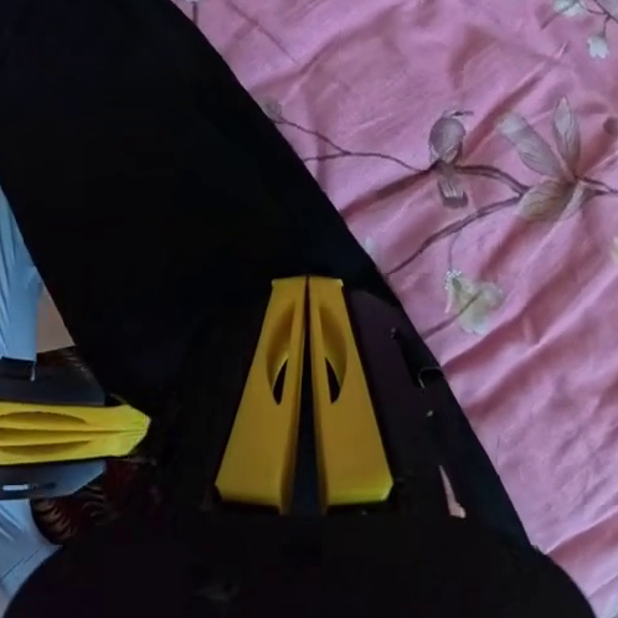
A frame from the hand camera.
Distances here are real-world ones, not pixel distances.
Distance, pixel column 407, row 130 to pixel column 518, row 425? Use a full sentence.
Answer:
The 3D distance between pixel column 407, row 130 and pixel column 518, row 425 comes to 16.1 cm.
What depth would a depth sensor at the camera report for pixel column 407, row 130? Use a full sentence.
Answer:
Relative to the camera, pixel column 407, row 130 sits at a depth of 15.7 cm.
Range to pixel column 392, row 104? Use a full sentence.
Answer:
Seen from the camera, pixel column 392, row 104 lies at a depth of 15.6 cm.
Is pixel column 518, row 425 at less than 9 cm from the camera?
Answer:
no
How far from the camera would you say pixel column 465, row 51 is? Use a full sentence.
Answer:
Pixel column 465, row 51 lies at roughly 15.0 cm from the camera.
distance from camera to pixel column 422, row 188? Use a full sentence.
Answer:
The depth at pixel column 422, row 188 is 15.8 cm.
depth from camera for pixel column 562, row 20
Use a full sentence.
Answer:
Along the camera's viewing axis, pixel column 562, row 20 is 14.2 cm out.
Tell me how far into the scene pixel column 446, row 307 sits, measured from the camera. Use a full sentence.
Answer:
Along the camera's viewing axis, pixel column 446, row 307 is 16.1 cm out.
